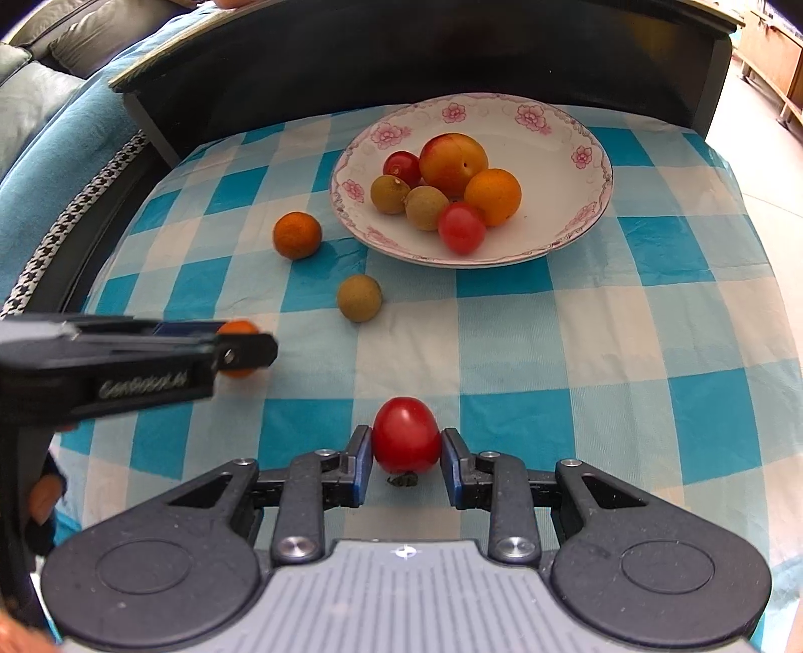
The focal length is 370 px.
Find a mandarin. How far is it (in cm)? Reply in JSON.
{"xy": [296, 232], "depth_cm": 22.3}
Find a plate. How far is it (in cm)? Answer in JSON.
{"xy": [558, 161], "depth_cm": 22.2}
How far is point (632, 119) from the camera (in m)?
0.24
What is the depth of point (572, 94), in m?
0.25
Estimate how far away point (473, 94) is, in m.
0.24
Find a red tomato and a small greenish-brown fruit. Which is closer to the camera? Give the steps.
Red tomato: pixel (405, 438), depth ≈ 13.1 cm
Small greenish-brown fruit: pixel (358, 293), depth ≈ 20.0 cm
Compare the depths: 13.1 < 20.0
Answer: red tomato
